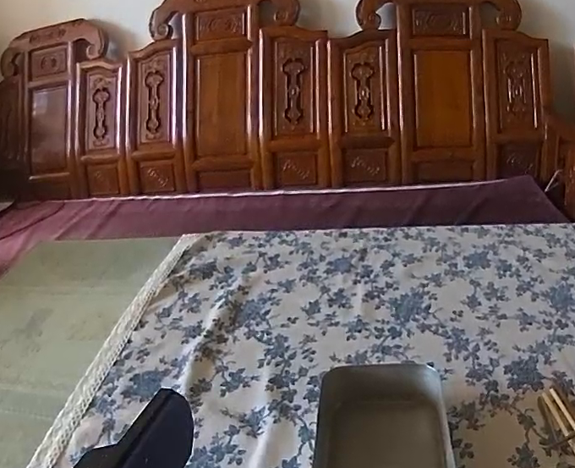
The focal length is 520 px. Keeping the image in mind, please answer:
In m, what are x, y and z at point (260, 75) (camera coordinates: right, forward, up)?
(-0.102, 1.627, 0.505)

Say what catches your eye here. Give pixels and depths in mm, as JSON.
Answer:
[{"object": "tin", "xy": [385, 459], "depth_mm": 471}, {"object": "sofa", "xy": [267, 201], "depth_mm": 1549}, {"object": "cloth", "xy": [403, 294], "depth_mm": 762}, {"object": "table", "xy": [6, 344], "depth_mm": 737}]

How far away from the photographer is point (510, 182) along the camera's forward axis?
1.475 metres

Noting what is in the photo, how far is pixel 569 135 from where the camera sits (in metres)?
1.261

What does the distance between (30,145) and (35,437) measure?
158.8 centimetres

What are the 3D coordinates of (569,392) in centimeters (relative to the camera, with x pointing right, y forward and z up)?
(31.3, 50.8, -18.3)

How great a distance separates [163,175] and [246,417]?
51.45 inches

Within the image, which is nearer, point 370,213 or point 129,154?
point 370,213

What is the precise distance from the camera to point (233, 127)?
167.2 cm

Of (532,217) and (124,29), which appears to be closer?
(532,217)

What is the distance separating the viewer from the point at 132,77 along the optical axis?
5.635 ft

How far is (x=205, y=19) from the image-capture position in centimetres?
162.3

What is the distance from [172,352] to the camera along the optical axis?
2.246 ft

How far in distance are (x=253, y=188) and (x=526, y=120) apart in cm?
90.1

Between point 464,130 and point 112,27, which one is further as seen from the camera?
point 112,27

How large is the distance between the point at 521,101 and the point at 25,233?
1623 millimetres

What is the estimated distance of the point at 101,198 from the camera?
1.765 m

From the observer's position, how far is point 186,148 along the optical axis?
67.36 inches
